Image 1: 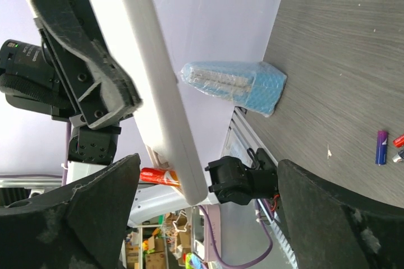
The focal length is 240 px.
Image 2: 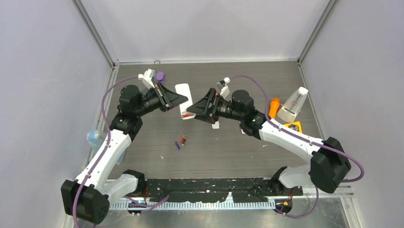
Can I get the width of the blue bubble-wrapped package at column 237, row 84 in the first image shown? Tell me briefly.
Just about 9 cm.
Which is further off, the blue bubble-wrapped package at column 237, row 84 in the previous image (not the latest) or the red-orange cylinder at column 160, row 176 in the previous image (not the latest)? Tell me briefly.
the blue bubble-wrapped package
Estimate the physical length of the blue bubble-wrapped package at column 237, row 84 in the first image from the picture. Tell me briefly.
It's about 20 cm long.
